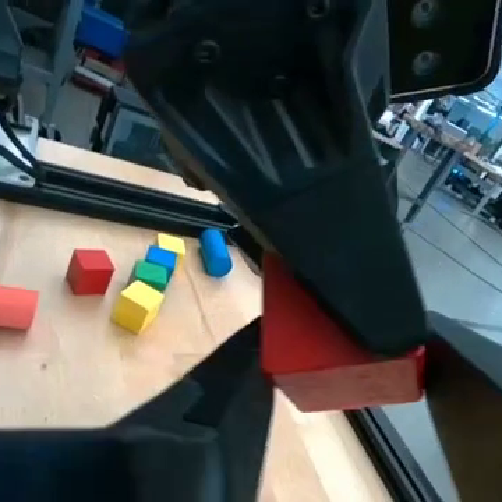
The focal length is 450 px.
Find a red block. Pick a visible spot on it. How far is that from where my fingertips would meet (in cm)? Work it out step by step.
Where the fingertips would meet: at (341, 329), depth ≈ 10.9 cm
Red block: at (91, 269), depth ≈ 39.3 cm
Ahead = object depth - fingertip depth = 39.3 - 10.9 = 28.4 cm
Right of the fingertips ≈ -19.1 cm
Down from the fingertips ≈ -0.3 cm
Straight-line distance = √(ahead² + right² + down²) = √(28.4² + (-19.1)² + (-0.3)²) = 34.2 cm
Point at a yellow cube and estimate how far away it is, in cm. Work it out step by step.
Position in the image: (141, 299)
Edges: (126, 327), (147, 286)
Size in pixels = √((147 - 126)² + (327 - 286)²) = 46 px
Actual size ≈ 3.9 cm
Distance = focal length × actual size / size in pixels = 450 × 3.9 / 46 = 38.2 cm
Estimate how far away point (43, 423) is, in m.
0.291
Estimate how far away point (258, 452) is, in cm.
8.5
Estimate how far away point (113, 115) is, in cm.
194.8
